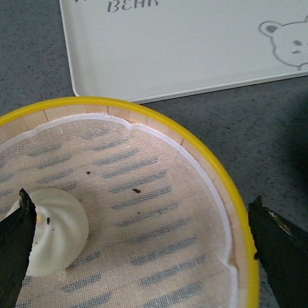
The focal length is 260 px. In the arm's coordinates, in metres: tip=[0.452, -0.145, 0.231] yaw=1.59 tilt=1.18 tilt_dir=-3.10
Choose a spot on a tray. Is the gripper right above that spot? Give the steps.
Tray: at (181, 50)
Where the gripper would land: (134, 269)
Gap right in the picture ≈ 0.068 m
Gap up in the picture ≈ 0.260 m
Picture right, in the arm's axes = (cos(yaw), sin(yaw)) = (cos(1.59), sin(1.59)) = (-0.019, 1.000)
Picture up, in the arm's axes = (-sin(yaw), cos(yaw)) = (-1.000, -0.019)
Move = gap right × picture right + gap up × picture up = 0.068 × (-0.019, 1.000) + 0.260 × (-1.000, -0.019) = (-0.261, 0.063) m
Goal = tip + move = (0.452, -0.145) + (-0.261, 0.063) = (0.191, -0.082) m
Distance to move = √((-0.261)² + 0.063²) = 0.268 m
Lined up (within 0.02 m)? 0.268 ≥ 0.02, so no
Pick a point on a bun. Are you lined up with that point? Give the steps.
Bun: at (57, 234)
Where the gripper would land: (134, 269)
Gap right in the picture ≈ -0.047 m
Gap up in the picture ≈ 0.013 m
Picture right, in the arm's axes = (cos(yaw), sin(yaw)) = (cos(1.59), sin(1.59)) = (-0.019, 1.000)
Picture up, in the arm's axes = (-sin(yaw), cos(yaw)) = (-1.000, -0.019)
Move = gap right × picture right + gap up × picture up = -0.047 × (-0.019, 1.000) + 0.013 × (-1.000, -0.019) = (-0.012, -0.047) m
Goal = tip + move = (0.452, -0.145) + (-0.012, -0.047) = (0.440, -0.192) m
Distance to move = √((-0.012)² + (-0.047)²) = 0.049 m
Lined up (within 0.02 m)? 0.049 ≥ 0.02, so no
